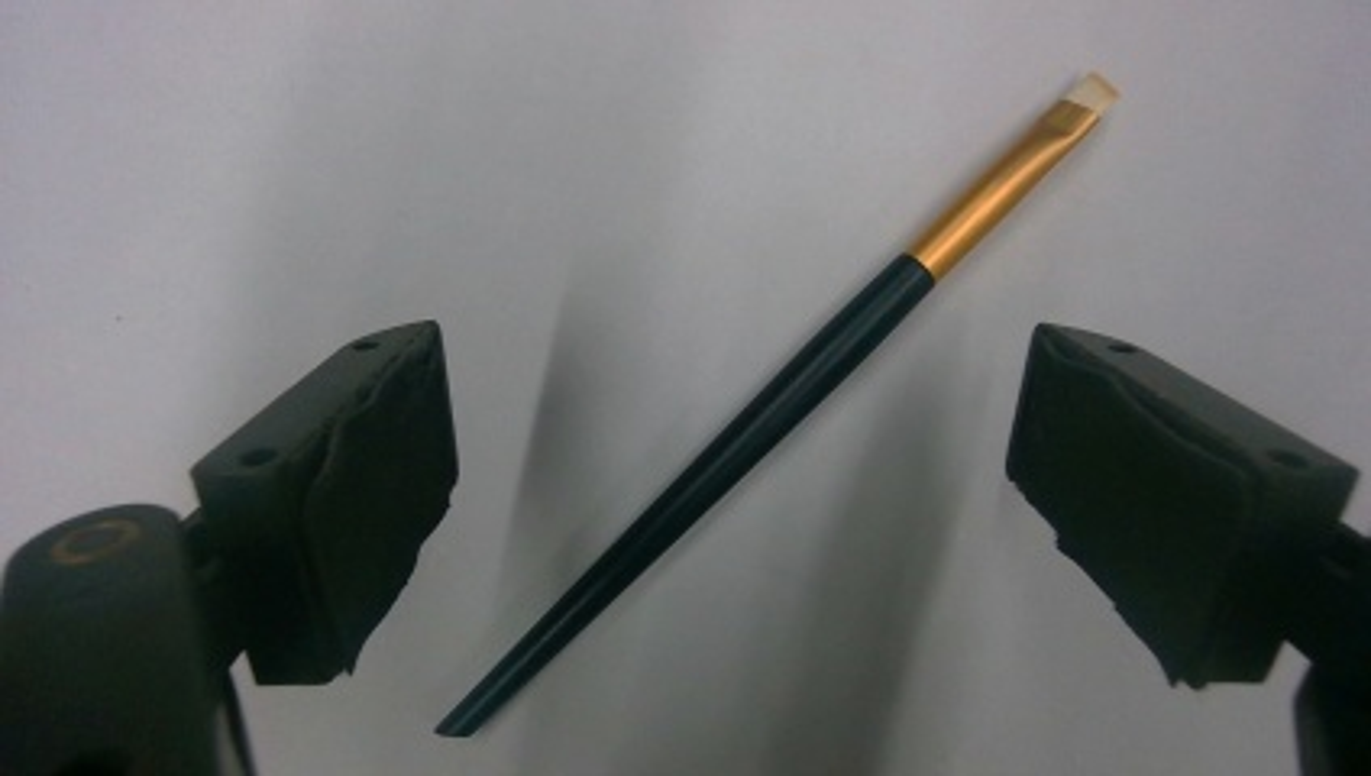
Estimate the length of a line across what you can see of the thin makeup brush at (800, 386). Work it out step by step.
Physical size ≈ 15.9 cm
Endpoints: (451, 736), (1105, 82)
Size in pixels = √((1105 − 451)² + (736 − 82)²) = 925 px
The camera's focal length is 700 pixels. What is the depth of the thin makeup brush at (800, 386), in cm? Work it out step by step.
Distance from the camera = focal length × physical size ÷ size in pixels = 700 × 15.9 ÷ 925 = 12.0 cm
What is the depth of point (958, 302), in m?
0.119
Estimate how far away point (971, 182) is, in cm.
11.8
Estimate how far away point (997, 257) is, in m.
0.119
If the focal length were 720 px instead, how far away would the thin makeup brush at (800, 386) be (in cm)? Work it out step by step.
Distance from the camera = focal length × physical size ÷ size in pixels = 720 × 15.9 ÷ 925 = 12.4 cm
